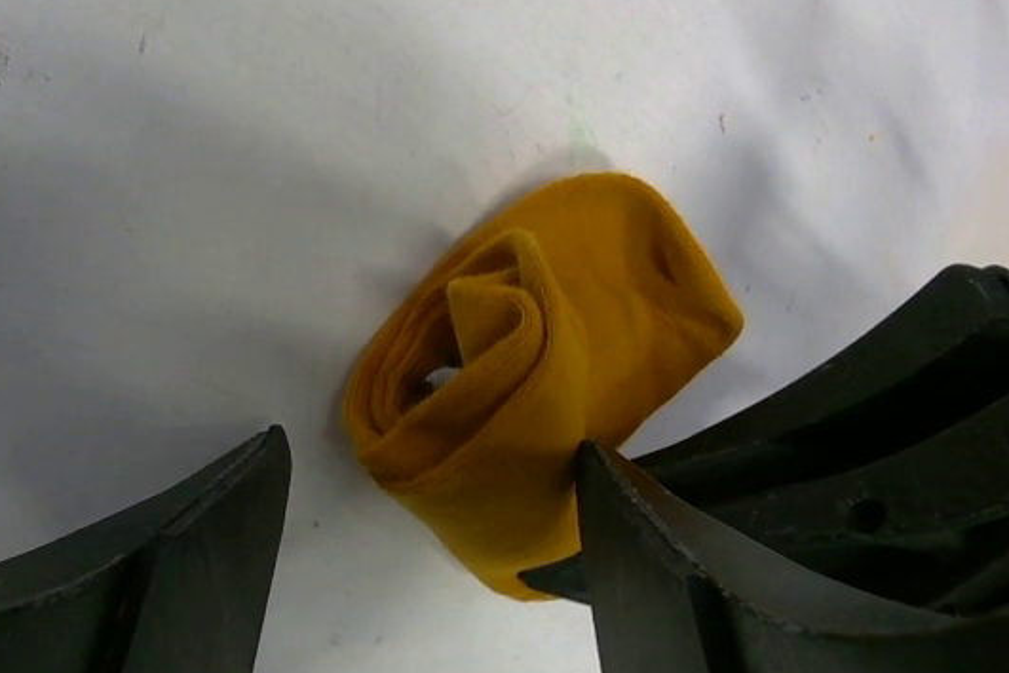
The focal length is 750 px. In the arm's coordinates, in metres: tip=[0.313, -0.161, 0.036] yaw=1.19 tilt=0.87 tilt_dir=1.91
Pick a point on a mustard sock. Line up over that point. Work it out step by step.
Mustard sock: at (618, 331)
Where the gripper would land: (431, 452)
Offset right in the image: about 0.071 m
Offset up in the image: about 0.009 m
Image right, in the arm's axes = (cos(yaw), sin(yaw)) = (cos(1.19), sin(1.19)) = (0.372, 0.928)
Image up, in the arm's axes = (-sin(yaw), cos(yaw)) = (-0.928, 0.372)
Move = offset right * image right + offset up * image up = 0.071 * (0.372, 0.928) + 0.009 * (-0.928, 0.372) = (0.018, 0.069) m
Target = tip + move = (0.313, -0.161) + (0.018, 0.069) = (0.331, -0.092) m
Length of the move = sqrt(0.018^2 + 0.069^2) = 0.071 m
Lined up to begin with (within 0.02 m)? 0.071 >= 0.02, so no
